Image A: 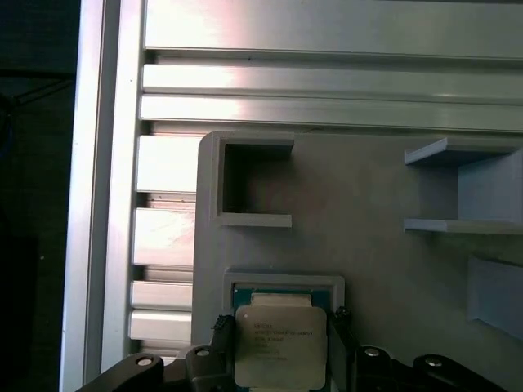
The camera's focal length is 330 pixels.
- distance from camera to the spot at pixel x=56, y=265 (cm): 102.1
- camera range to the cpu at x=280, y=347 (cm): 14.9
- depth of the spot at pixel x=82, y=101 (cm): 17.9
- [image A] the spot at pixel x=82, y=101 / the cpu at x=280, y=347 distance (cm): 16.6
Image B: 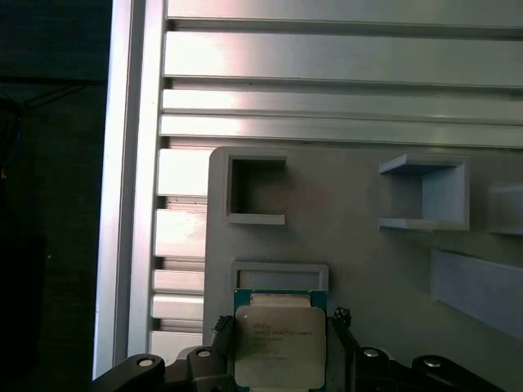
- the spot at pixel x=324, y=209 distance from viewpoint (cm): 20.4
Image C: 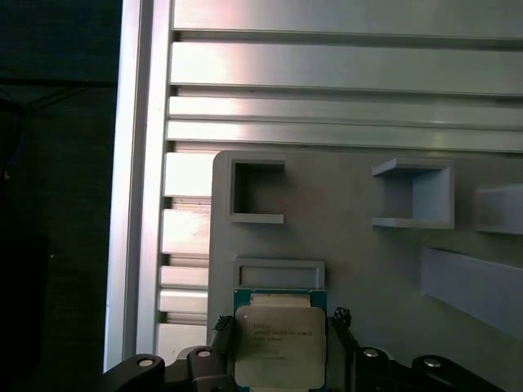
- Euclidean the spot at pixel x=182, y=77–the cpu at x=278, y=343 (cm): 18.5
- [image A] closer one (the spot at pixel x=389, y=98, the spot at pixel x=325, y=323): spot at pixel x=325, y=323
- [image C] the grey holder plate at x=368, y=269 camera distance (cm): 21.6
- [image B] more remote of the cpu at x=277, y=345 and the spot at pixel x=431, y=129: spot at pixel x=431, y=129
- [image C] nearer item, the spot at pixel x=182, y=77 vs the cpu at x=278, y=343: cpu at x=278, y=343
